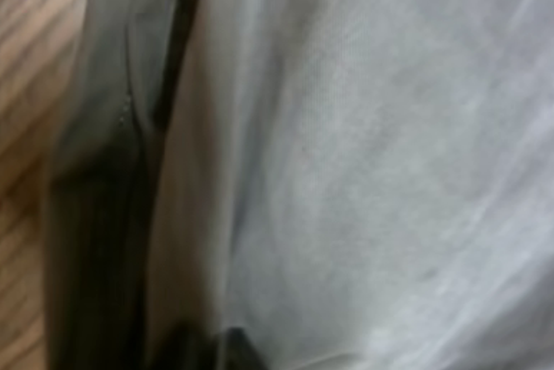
Question: Does the TCP fall short of the grey cloth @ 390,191 after 2.7 centimetres along its heading?
Answer: Yes

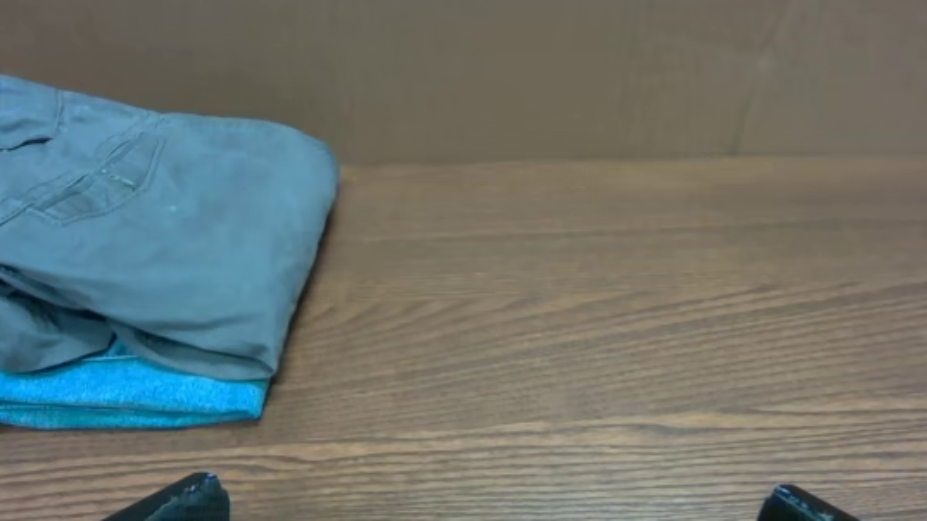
Question: Does the TCP fall short of the grey cloth @ 137,214 after 10 centimetres along its heading?
Answer: Yes

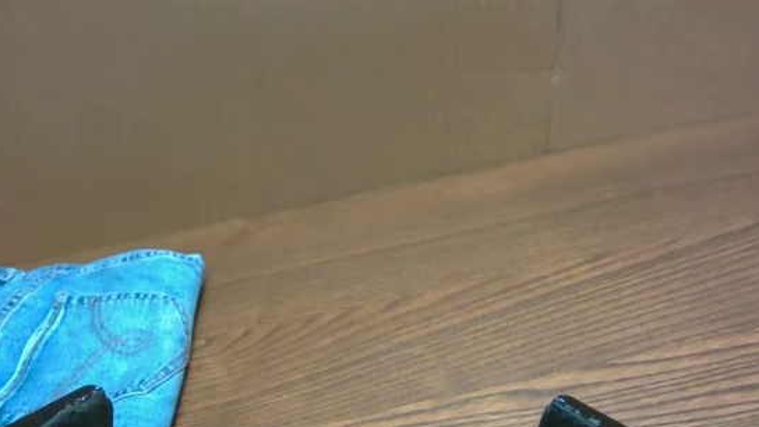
Question: Does the TCP fall short of the light-blue cloth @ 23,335 after 53 centimetres along its heading?
Answer: No

